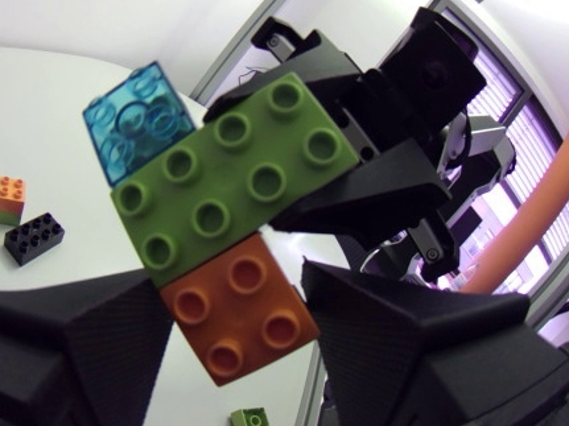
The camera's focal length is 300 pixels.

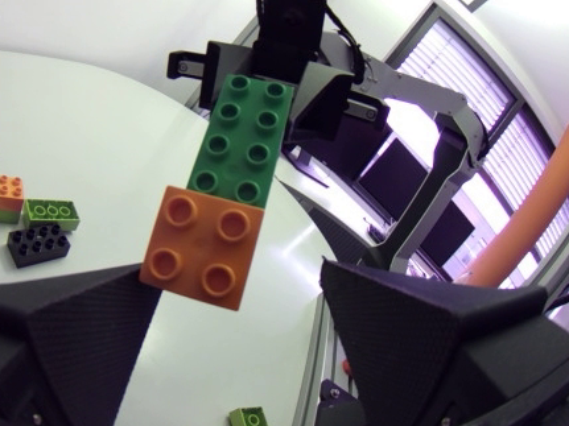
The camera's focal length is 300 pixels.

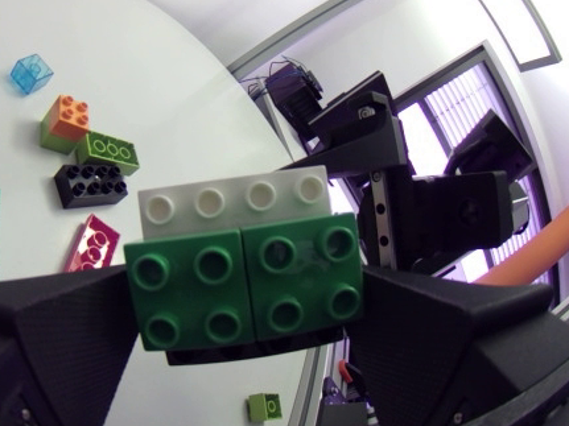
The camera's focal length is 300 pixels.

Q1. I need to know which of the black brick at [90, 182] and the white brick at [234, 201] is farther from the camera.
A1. The black brick is farther.

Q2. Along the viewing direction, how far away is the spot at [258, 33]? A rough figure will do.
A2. Estimated at 1205 millimetres.

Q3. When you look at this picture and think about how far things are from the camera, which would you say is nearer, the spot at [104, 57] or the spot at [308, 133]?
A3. The spot at [104, 57] is nearer the lens.

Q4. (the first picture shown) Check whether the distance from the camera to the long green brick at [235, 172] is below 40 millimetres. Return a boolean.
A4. False

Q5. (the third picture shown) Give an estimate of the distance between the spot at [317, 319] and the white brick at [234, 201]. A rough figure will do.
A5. Roughly 43 millimetres in a straight line.

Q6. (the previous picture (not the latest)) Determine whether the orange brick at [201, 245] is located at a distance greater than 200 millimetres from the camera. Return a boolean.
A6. False

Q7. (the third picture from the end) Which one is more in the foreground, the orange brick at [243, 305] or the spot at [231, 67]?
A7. The orange brick at [243, 305] is in front.

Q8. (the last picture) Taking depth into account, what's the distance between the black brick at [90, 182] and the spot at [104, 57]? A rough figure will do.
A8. Just about 247 millimetres.

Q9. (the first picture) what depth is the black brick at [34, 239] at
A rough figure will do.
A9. Somewhere near 213 millimetres.

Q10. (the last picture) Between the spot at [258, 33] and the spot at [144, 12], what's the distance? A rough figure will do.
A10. Just about 782 millimetres.

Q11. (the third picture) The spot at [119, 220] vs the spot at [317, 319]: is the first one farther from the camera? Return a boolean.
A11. True

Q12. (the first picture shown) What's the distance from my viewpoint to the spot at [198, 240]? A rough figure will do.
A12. The depth is 72 millimetres.

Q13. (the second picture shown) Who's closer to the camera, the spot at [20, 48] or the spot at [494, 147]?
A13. Closer: the spot at [20, 48]

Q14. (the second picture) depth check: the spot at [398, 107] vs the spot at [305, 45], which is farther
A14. The farther one is the spot at [398, 107].

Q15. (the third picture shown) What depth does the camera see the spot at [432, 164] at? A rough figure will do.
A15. It's roughly 2411 millimetres from the lens.

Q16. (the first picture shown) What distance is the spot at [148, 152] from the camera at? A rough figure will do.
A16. 74 millimetres.

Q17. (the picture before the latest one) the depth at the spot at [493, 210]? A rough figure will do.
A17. I'd say 2341 millimetres.

